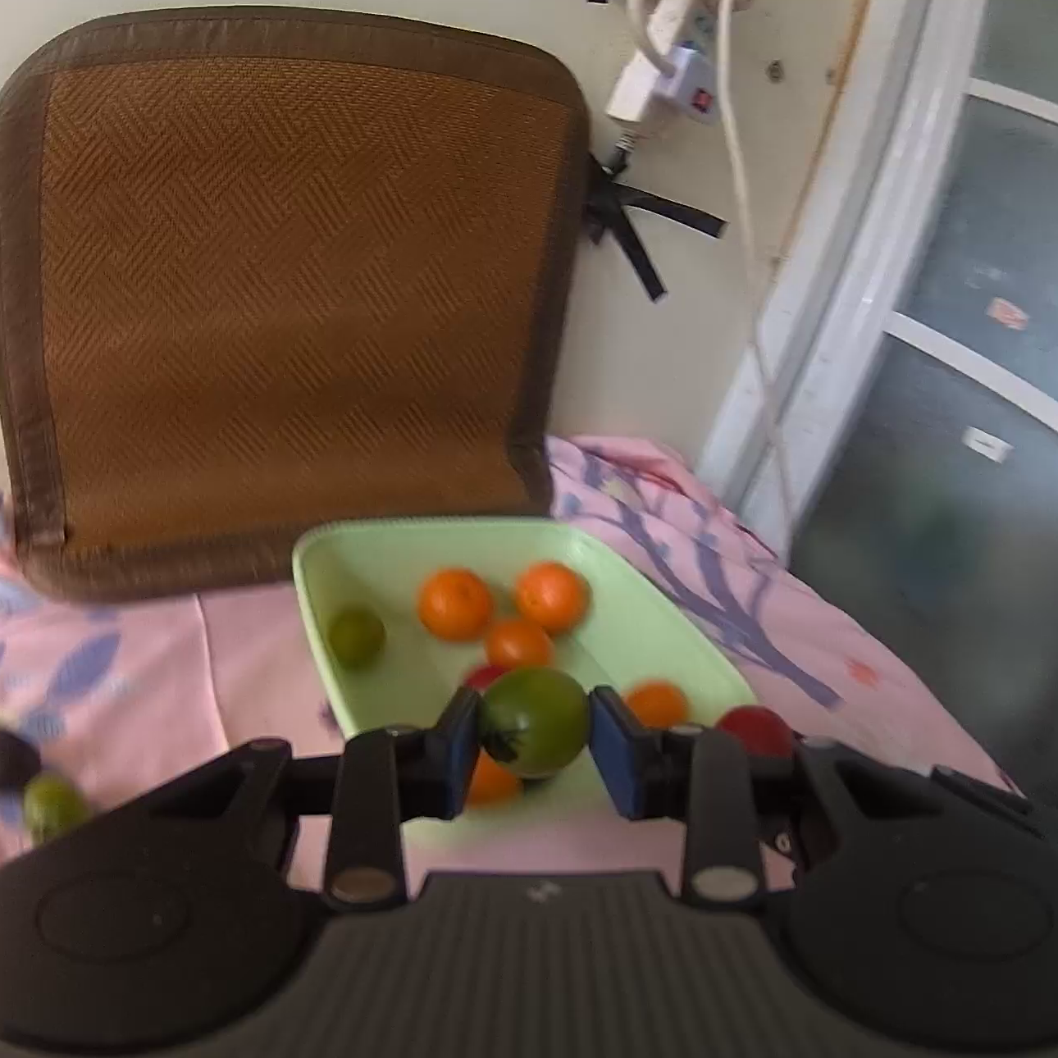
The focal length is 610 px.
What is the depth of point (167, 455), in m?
0.321
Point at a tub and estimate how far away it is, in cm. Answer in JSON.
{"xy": [627, 629], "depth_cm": 31.9}
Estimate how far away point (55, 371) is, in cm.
25.1
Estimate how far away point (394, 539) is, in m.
0.299
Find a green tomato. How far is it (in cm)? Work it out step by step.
Position in the image: (537, 720)
Endpoints: (535, 667), (535, 779)
Apparent size = 779 − 667 = 112 px
Real size ≈ 2.8 cm
Distance from the camera = focal length × real size ÷ apparent size = 610 × 2.8 ÷ 112 = 15.2 cm
